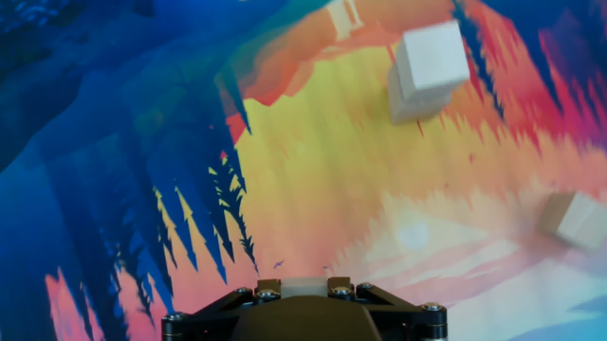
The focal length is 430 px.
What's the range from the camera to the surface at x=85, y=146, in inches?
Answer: Roughly 12.8in from the viewpoint.
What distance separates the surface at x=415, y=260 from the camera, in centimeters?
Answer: That's 31.5cm.
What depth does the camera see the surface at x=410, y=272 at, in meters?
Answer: Somewhere near 0.314m.
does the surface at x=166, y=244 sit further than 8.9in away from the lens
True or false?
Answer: True.
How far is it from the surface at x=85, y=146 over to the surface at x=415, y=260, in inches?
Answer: Estimated: 10.3in.
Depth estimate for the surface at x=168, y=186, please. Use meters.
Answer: The surface at x=168, y=186 sits about 0.322m away.
